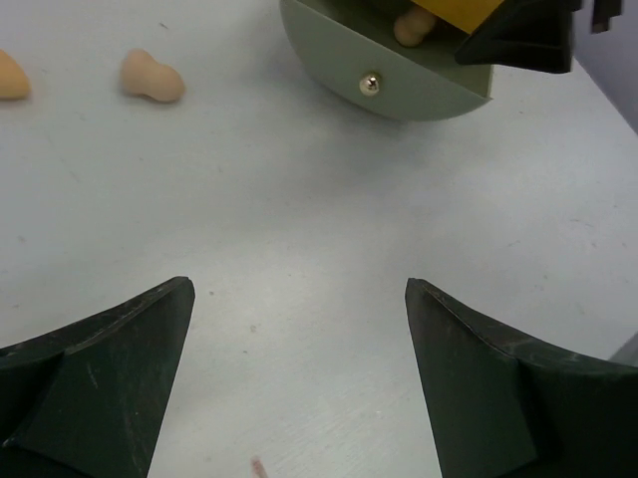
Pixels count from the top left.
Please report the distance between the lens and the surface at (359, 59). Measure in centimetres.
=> 37.0 centimetres
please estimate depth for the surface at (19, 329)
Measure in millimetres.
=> 276 millimetres
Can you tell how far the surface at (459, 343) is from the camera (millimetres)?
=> 97 millimetres
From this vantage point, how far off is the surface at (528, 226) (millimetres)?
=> 453 millimetres
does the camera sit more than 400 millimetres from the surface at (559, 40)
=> nope
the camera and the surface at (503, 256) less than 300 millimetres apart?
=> nope
